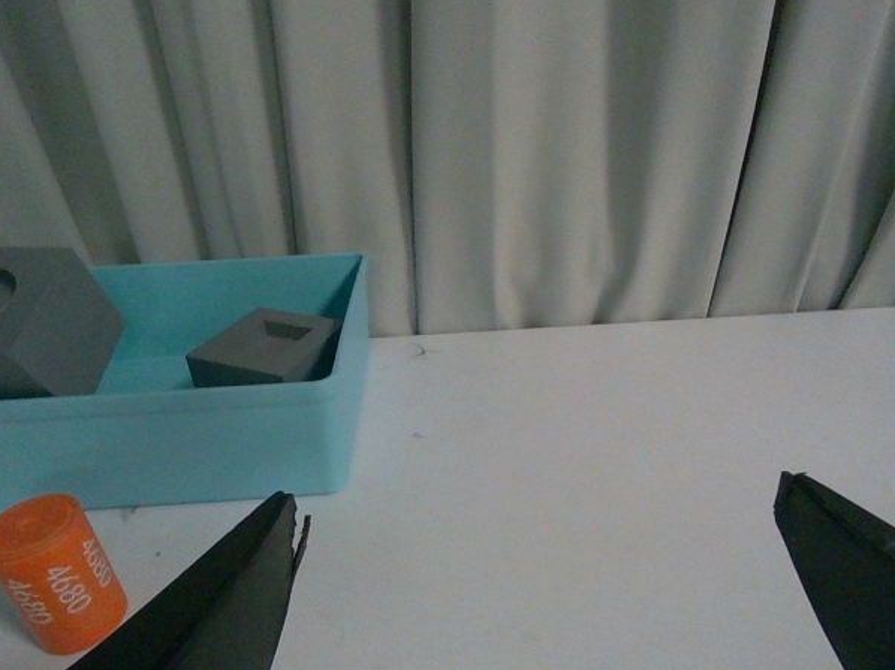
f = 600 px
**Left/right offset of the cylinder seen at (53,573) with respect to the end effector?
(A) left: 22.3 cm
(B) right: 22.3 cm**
A

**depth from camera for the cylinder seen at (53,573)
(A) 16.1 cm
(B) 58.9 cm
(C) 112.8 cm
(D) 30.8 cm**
D

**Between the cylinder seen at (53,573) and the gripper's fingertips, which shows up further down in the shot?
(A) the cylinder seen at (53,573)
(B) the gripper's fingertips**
A

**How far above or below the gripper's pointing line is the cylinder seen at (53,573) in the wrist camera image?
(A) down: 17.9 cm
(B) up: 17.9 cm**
A

